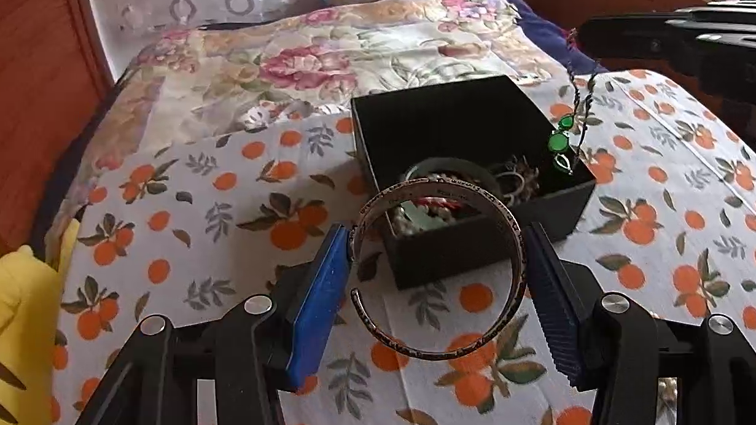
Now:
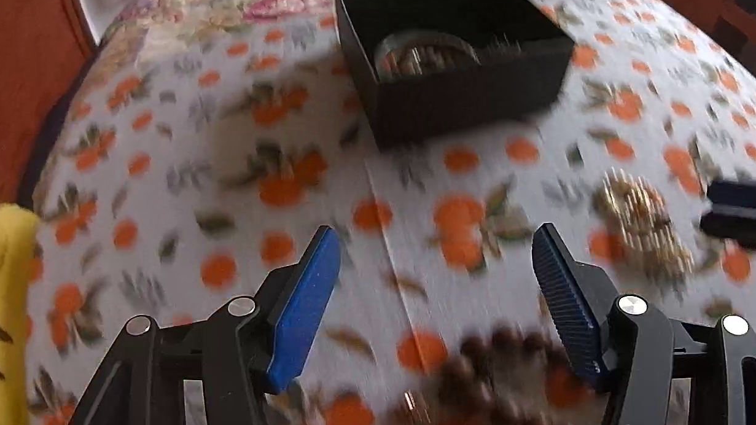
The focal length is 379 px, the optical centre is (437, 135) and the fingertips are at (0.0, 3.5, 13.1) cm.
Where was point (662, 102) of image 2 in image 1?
[677, 213]
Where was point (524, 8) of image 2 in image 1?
[543, 128]
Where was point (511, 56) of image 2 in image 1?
[529, 190]
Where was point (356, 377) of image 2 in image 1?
out of view
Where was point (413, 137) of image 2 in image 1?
[430, 277]
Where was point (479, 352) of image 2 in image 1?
out of view
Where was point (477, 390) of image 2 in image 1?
out of view
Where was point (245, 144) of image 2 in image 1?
[264, 265]
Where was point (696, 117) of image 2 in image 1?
[709, 227]
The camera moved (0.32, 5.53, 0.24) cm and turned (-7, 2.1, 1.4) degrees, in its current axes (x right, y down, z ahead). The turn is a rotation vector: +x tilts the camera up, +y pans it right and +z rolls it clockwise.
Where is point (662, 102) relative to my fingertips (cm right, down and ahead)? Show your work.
Match in image 1: (677, 213)
Lens distortion: too large to triangulate
Depth by eye ≈ 27.2 cm
Right of the camera ≈ 18.7 cm
Down from the camera ≈ -2.8 cm
From the fingertips = (right, down, depth) - fingertips = (18.7, -2.8, 27.2) - (0.0, 3.5, 13.1) = (18.7, -6.3, 14.1) cm
Between the fingers? no
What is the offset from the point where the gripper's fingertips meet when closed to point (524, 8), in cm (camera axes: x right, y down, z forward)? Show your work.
Match in image 1: (543, 128)
Lens distortion: too large to triangulate
Depth by eye ≈ 25.5 cm
Right of the camera ≈ 6.3 cm
Down from the camera ≈ -9.1 cm
From the fingertips = (right, down, depth) - fingertips = (6.3, -9.1, 25.5) - (0.0, 3.5, 13.1) = (6.3, -12.6, 12.4) cm
Between the fingers? no
